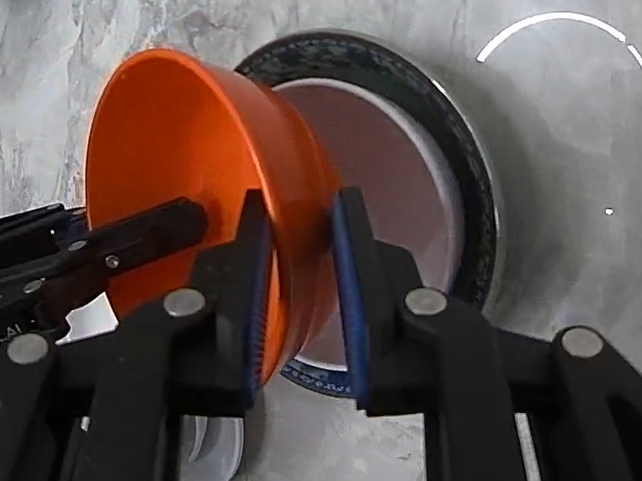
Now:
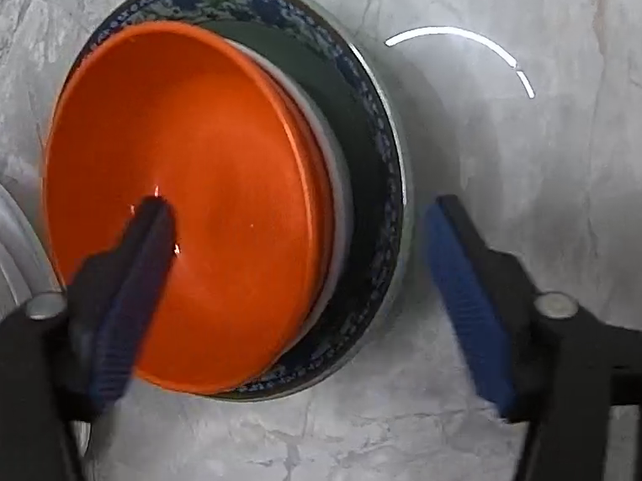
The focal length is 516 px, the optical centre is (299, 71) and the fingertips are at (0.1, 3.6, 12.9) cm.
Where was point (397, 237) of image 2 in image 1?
[493, 244]
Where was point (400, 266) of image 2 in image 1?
[498, 268]
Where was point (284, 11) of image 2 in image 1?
[376, 59]
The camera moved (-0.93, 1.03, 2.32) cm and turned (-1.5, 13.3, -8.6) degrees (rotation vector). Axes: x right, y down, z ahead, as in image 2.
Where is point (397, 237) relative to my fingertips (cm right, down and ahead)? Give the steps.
In image 1: (493, 244)
Lens distortion: too large to triangulate
Estimated depth ≈ 13.5 cm
Right of the camera ≈ 2.7 cm
Down from the camera ≈ 4.6 cm
From the fingertips = (right, down, depth) − fingertips = (2.7, 4.6, 13.5) − (0.1, 3.6, 12.9) = (2.6, 1.0, 0.6) cm
If I closed now, would that point be between the fingertips? maybe
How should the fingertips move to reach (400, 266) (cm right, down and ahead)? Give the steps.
In image 1: (498, 268)
Lens distortion: too large to triangulate
Estimated depth ≈ 13.5 cm
Right of the camera ≈ 2.8 cm
Down from the camera ≈ 5.4 cm
From the fingertips = (right, down, depth) − fingertips = (2.8, 5.4, 13.5) − (0.1, 3.6, 12.9) = (2.7, 1.8, 0.6) cm
If I closed now, would that point be between the fingertips? no
